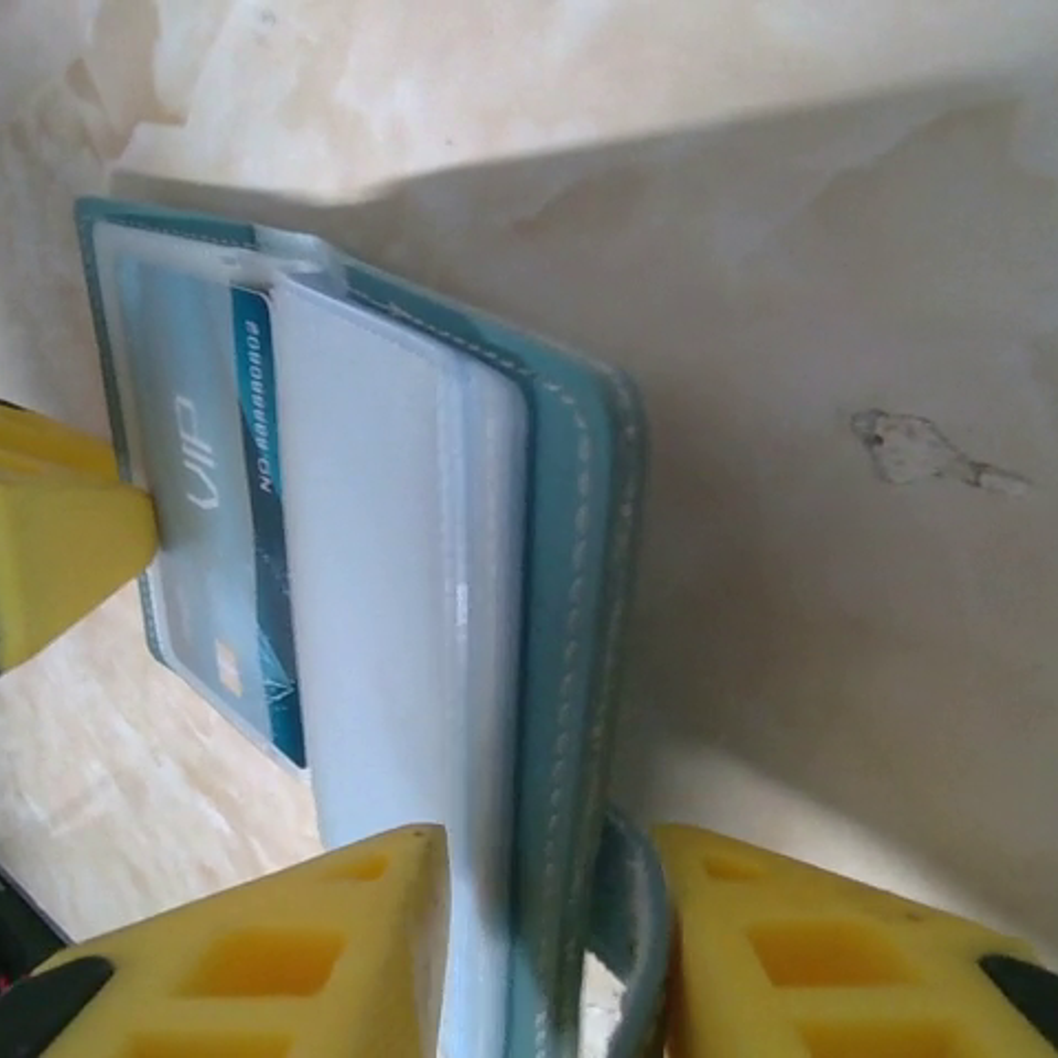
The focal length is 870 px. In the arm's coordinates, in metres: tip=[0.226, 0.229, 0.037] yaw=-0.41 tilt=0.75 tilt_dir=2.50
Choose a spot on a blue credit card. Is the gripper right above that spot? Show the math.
Blue credit card: at (201, 391)
Where the gripper would land: (577, 845)
Error right in the image ≈ -0.087 m
Error up in the image ≈ 0.043 m
Image right, in the arm's axes = (cos(yaw), sin(yaw)) = (cos(-0.41), sin(-0.41)) = (0.917, -0.399)
Image up, in the arm's axes = (-sin(yaw), cos(yaw)) = (0.399, 0.917)
Move = error right * image right + error up * image up = -0.087 * (0.917, -0.399) + 0.043 * (0.399, 0.917) = (-0.063, 0.074) m
Goal = tip + move = (0.226, 0.229) + (-0.063, 0.074) = (0.163, 0.303) m
Distance to move = sqrt((-0.063)^2 + 0.074^2) = 0.097 m
Lined up (within 0.02 m)? 0.097 >= 0.02, so no
